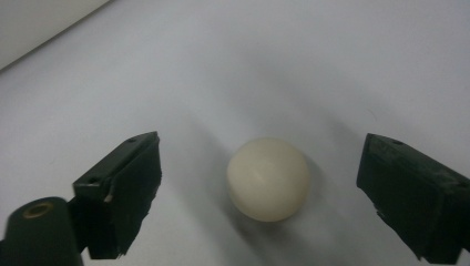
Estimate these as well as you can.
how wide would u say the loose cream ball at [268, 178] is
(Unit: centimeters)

3.7 cm or so.

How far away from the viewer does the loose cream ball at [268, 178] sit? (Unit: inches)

The depth is 3.9 in.

